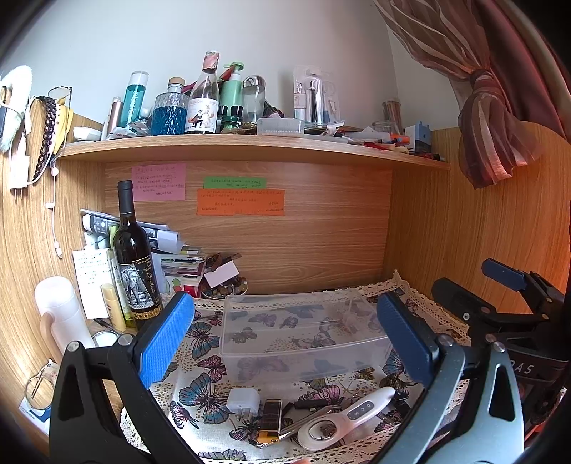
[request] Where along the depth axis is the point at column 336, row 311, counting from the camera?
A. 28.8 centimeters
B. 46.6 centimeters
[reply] B
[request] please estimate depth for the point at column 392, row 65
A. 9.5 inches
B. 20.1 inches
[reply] B
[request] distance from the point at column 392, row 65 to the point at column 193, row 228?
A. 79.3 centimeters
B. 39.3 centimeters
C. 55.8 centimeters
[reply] A
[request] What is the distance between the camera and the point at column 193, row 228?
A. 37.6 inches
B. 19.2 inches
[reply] B
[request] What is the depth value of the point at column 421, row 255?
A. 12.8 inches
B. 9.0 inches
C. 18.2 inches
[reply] C
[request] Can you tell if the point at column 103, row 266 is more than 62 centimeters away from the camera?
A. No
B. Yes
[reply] A
